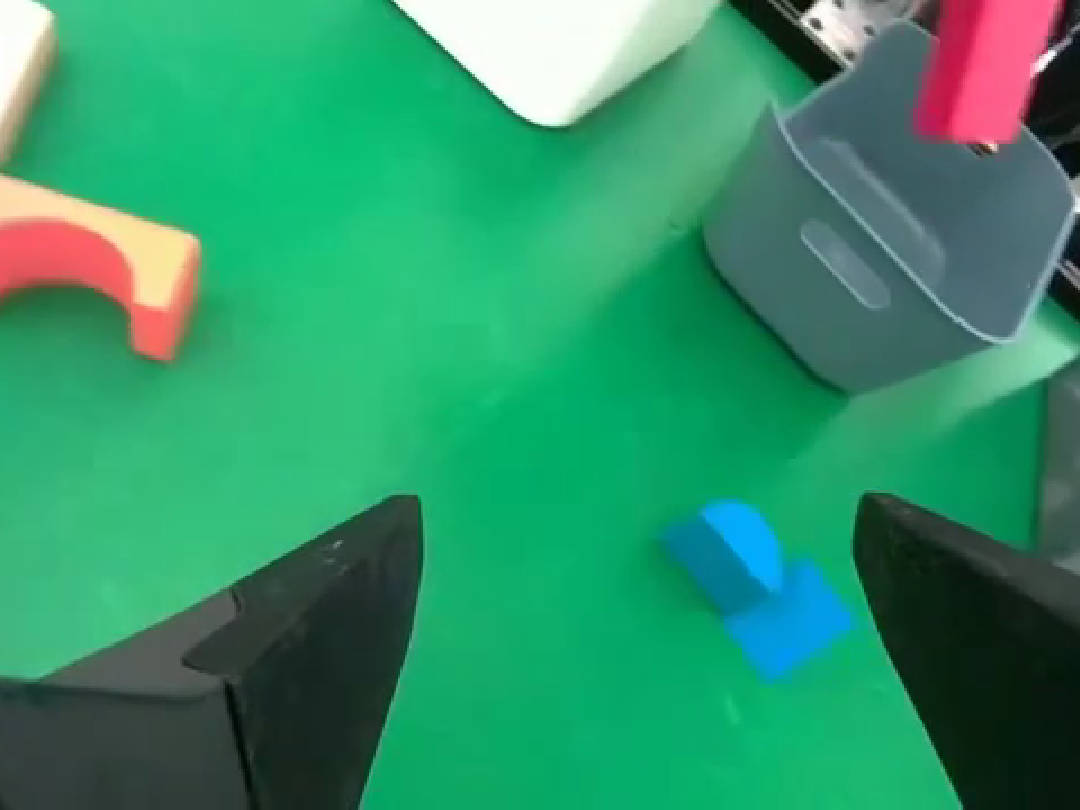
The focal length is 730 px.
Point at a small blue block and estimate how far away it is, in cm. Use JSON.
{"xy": [784, 631], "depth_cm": 27.0}
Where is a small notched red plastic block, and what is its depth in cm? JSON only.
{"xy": [5, 237], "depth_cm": 19.8}
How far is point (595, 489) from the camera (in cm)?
27.5
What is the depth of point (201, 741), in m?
0.055
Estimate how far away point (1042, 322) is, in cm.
48.1
